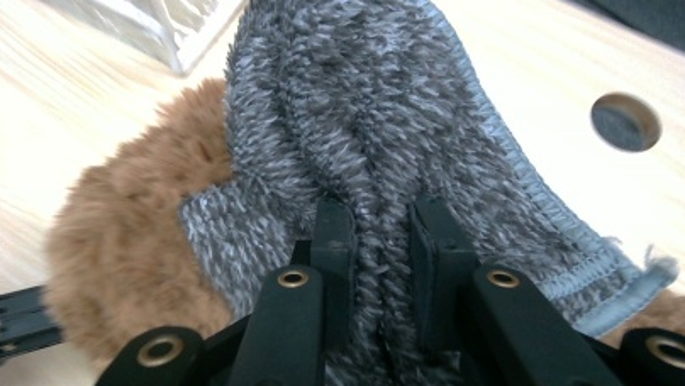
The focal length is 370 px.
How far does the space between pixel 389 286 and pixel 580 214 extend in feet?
0.694

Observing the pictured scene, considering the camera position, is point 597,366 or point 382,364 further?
point 382,364

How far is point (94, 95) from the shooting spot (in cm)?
27.8

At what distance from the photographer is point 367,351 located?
9.1 centimetres

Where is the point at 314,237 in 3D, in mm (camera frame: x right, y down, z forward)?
(-6, 10, 83)

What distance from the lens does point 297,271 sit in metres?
0.075

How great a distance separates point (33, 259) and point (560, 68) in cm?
39.7

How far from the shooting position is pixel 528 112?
0.890ft

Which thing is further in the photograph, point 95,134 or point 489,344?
point 95,134

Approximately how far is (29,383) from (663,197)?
0.415 metres

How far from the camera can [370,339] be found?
0.091 m

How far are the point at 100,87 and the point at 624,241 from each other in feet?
1.274

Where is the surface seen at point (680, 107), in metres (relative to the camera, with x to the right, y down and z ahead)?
(0.253, -0.064, 0.272)

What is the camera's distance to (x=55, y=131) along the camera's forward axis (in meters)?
0.268

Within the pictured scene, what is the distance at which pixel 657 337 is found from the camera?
59 mm

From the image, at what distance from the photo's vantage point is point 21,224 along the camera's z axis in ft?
0.800

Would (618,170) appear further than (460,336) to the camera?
Yes
